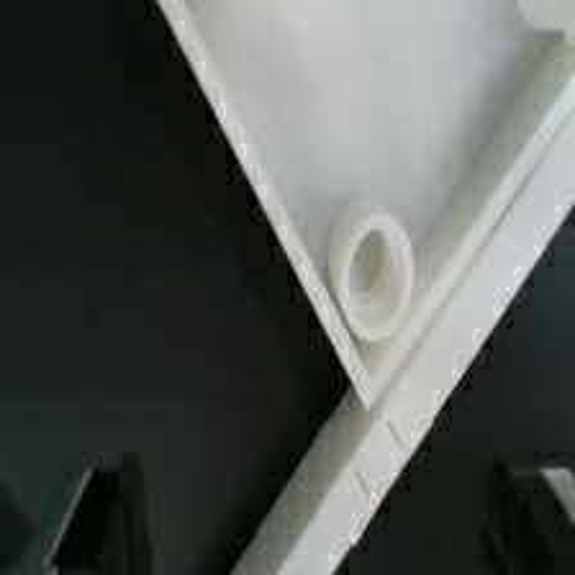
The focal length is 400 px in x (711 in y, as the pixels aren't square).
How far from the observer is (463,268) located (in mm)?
184

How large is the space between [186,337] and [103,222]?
0.048 meters

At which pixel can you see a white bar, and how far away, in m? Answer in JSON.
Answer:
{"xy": [386, 450], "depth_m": 0.192}

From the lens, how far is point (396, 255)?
0.607ft

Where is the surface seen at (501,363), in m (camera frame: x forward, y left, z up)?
(0.226, -0.116, -0.025)

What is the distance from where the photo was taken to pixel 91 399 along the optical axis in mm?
198

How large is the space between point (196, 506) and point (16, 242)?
0.363 feet

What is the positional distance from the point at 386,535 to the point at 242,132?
15.3 cm

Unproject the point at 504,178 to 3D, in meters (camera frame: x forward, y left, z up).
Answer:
(0.181, -0.094, 0.026)

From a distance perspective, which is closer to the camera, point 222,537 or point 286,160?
point 286,160

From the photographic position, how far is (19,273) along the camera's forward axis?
0.604 ft

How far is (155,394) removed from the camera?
0.202 meters

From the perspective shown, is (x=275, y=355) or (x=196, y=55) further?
(x=275, y=355)

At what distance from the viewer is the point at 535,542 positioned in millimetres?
70

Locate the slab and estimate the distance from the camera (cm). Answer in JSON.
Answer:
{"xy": [437, 116], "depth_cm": 19.8}

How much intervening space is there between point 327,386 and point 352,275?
0.121 feet

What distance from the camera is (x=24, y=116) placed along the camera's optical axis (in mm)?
174

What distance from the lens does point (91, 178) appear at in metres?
0.182

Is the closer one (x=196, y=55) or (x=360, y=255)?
(x=196, y=55)
